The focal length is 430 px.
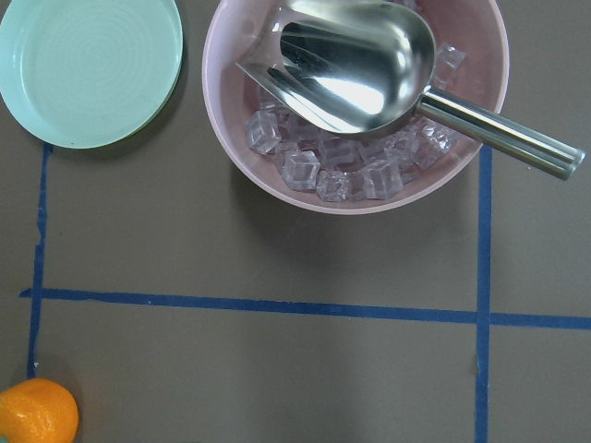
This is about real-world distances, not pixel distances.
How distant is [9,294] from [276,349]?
26.3cm

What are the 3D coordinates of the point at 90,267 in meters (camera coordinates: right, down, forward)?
(-0.193, 0.044, 0.399)

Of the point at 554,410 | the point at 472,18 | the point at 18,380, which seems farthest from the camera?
the point at 18,380

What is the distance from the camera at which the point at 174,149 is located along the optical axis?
0.395m

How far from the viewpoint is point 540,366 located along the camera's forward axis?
1.127 feet

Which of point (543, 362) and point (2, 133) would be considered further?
point (2, 133)

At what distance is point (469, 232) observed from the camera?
35.7 cm

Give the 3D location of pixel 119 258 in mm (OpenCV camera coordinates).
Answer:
(-164, 36, 396)

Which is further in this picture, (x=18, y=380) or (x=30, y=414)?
(x=18, y=380)

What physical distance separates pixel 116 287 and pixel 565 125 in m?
0.416

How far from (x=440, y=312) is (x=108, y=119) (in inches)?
13.58

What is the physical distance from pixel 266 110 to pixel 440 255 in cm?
18.7

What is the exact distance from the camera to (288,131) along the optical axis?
0.332m

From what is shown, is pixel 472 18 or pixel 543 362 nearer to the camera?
pixel 472 18

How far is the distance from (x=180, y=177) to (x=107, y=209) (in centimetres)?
7.6

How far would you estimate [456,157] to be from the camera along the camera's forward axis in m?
0.284

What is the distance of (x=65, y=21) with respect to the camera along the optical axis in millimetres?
414

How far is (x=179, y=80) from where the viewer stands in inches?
15.71

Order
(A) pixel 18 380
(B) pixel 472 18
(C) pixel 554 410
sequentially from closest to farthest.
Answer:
(B) pixel 472 18 < (C) pixel 554 410 < (A) pixel 18 380

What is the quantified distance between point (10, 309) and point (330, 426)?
0.318 m

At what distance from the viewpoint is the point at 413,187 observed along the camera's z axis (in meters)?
0.296

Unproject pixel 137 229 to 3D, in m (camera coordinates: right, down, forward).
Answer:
(-0.148, 0.009, 0.395)

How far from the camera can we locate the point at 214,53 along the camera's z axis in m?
0.304
